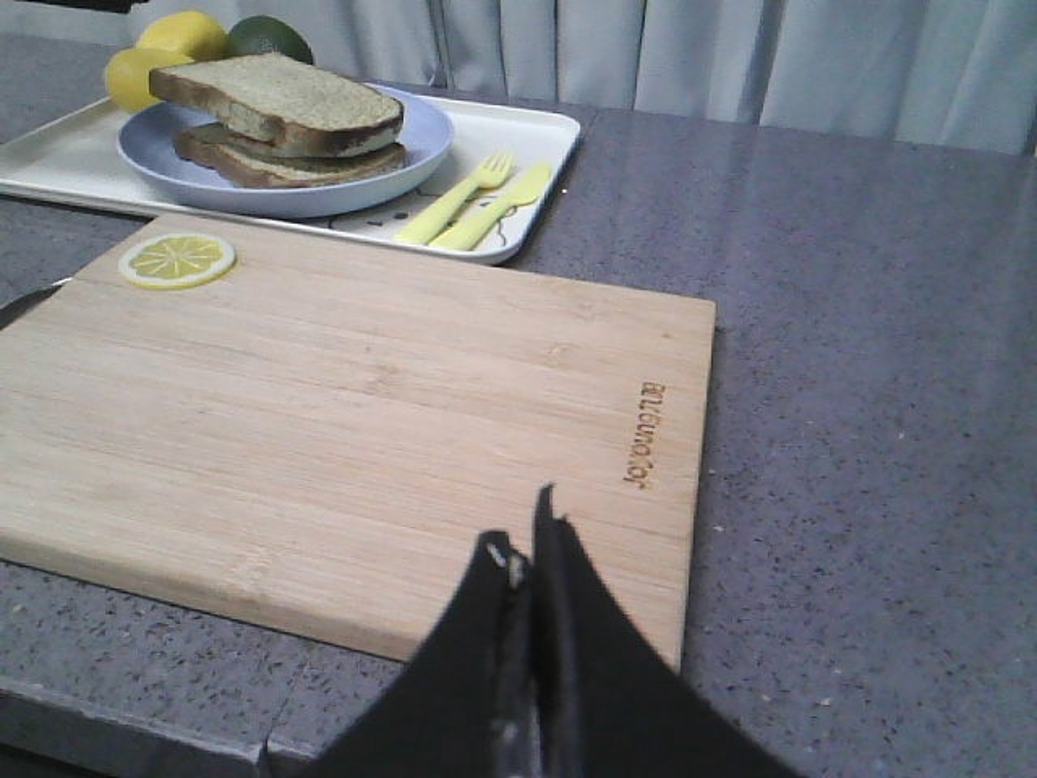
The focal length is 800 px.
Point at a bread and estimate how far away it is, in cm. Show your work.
Pixel: (285, 104)
Edge pixels: (166, 66), (388, 144)
Size in the image = sqrt((388 - 166)**2 + (144 - 66)**2) = 235 px
True size ~ 15.4 cm
Depth = focal length * true size / size in the image = 800 * 15.4 / 235 = 52.4 cm
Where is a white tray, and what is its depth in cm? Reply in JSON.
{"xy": [67, 162], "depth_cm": 57.9}
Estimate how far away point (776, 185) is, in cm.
61.0
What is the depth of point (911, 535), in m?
0.32
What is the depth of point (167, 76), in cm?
52.4
